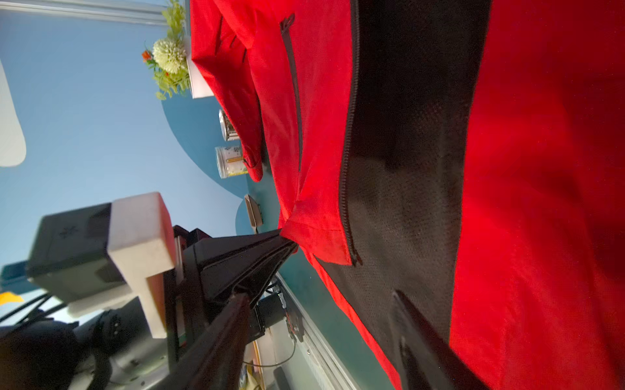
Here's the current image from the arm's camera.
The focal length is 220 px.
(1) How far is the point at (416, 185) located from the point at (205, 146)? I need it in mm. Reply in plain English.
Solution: I get 738 mm.
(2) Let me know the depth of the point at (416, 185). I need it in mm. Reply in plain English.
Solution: It's 156 mm away.
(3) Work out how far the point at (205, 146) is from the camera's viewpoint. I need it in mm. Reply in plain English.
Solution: It's 737 mm away.
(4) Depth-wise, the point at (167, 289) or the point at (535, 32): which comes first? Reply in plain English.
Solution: The point at (535, 32) sits closer.
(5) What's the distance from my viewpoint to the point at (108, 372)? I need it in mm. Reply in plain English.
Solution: I'd say 148 mm.
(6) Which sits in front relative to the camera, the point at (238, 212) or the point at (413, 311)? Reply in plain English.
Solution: It looks like the point at (413, 311) is nearer.
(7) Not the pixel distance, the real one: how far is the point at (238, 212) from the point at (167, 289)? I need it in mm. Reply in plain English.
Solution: Estimated: 682 mm.
